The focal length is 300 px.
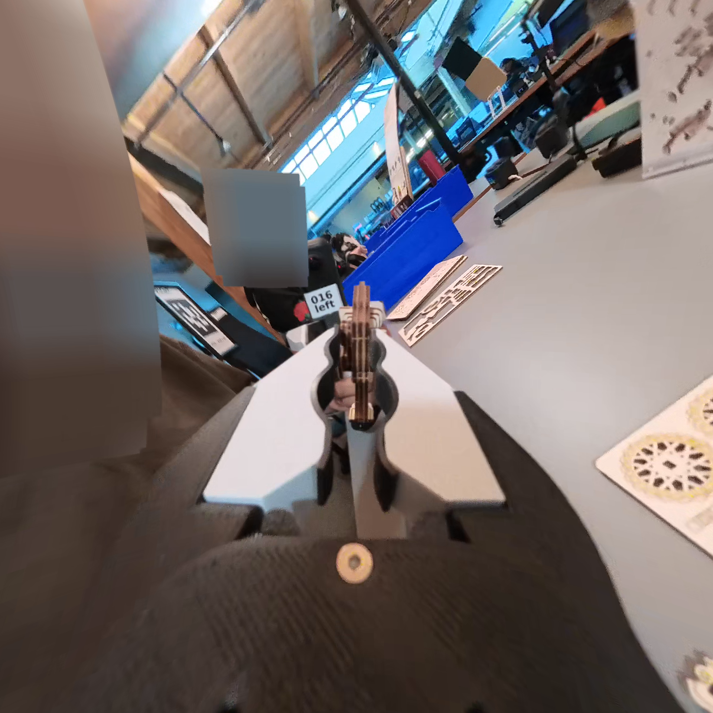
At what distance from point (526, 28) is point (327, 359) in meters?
2.540

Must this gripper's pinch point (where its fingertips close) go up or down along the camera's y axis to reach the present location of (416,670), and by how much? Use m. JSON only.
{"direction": "down", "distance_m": 0.056}

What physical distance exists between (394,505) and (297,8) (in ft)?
18.115

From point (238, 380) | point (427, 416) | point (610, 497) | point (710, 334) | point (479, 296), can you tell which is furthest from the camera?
point (238, 380)

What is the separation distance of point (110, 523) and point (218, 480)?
0.181 meters

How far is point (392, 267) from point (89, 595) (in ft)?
2.057

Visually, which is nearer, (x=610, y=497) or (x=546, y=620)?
(x=546, y=620)

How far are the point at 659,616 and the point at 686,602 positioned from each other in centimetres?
1.0

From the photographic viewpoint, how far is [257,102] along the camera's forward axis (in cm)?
444.5

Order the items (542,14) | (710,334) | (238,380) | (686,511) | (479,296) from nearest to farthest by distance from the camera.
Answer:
1. (686,511)
2. (710,334)
3. (479,296)
4. (238,380)
5. (542,14)

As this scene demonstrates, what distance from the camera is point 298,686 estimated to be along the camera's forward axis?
0.038m

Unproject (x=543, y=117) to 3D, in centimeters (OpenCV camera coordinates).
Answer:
(151.9, -194.8, 243.5)

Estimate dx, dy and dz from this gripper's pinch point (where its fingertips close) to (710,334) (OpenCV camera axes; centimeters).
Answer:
(19.0, 0.3, 0.8)

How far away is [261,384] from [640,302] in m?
0.257

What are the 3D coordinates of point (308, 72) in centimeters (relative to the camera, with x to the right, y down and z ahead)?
(-75.3, -444.3, 468.2)

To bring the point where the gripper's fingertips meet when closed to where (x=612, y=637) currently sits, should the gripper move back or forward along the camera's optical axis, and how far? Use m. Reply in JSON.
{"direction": "back", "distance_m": 0.107}

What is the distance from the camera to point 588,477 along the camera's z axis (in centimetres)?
15.2

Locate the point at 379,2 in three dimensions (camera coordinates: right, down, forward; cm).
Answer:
(36.6, -558.5, 471.8)

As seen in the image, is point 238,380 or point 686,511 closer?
point 686,511

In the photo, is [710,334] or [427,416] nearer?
[427,416]

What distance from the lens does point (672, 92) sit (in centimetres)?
26.9

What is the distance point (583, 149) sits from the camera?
51.7 cm

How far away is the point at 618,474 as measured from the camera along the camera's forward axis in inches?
5.61

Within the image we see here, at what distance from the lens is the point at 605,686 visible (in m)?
0.038

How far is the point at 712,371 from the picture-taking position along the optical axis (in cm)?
14.7

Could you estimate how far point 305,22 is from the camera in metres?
3.686

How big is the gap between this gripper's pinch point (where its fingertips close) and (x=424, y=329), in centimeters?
30.9
